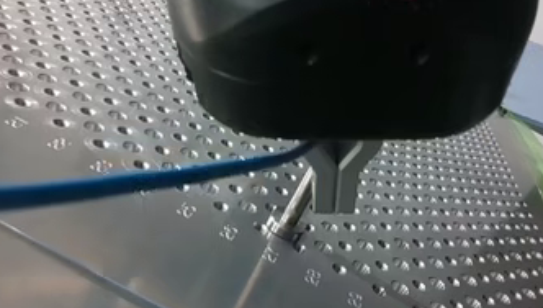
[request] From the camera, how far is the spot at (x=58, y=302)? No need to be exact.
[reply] Maybe 0.15 m.
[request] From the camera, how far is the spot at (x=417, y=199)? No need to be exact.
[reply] Maybe 0.33 m.
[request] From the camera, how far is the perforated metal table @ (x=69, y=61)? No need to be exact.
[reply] Maybe 0.29 m.
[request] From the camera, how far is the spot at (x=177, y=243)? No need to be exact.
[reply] Maybe 0.19 m.
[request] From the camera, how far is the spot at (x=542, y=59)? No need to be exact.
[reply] Maybe 1.11 m.
